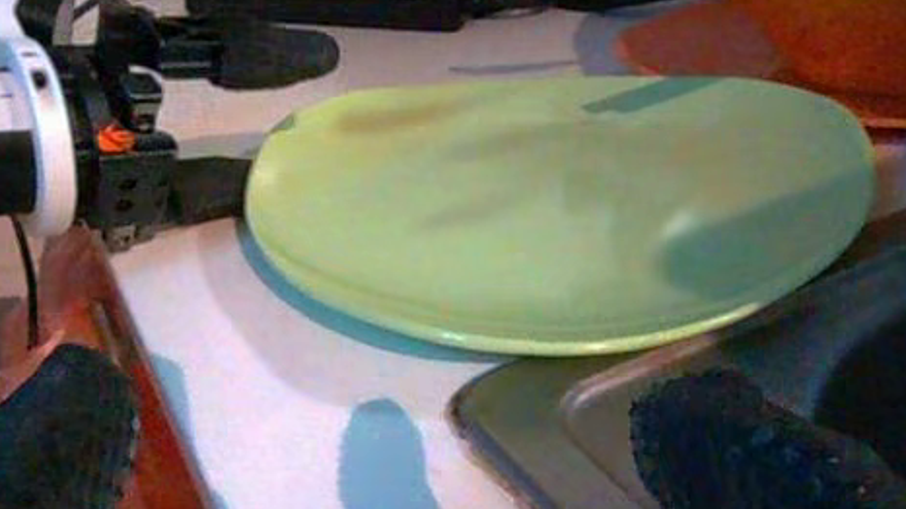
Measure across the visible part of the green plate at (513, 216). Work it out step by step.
Real size ≈ 20.7 cm
Endpoints: (247, 216), (864, 216)
Size in pixels = 864 − 247 = 617 px
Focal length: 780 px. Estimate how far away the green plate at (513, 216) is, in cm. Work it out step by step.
Depth = focal length × real size / size in pixels = 780 × 20.7 / 617 = 26.2 cm
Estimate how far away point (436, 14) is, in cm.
51.8
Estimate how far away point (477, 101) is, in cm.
36.9
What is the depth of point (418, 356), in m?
0.238
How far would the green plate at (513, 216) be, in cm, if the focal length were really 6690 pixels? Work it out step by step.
Depth = focal length × real size / size in pixels = 6690 × 20.7 / 617 = 224.4 cm
